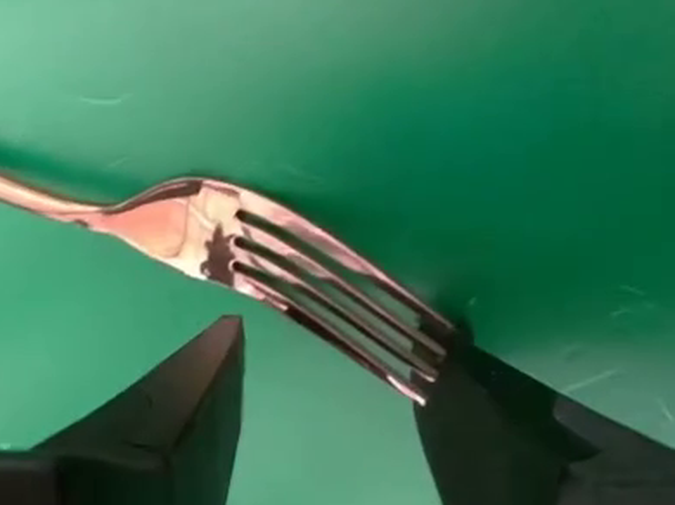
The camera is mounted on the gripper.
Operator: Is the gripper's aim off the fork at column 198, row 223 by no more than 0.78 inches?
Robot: Nope.
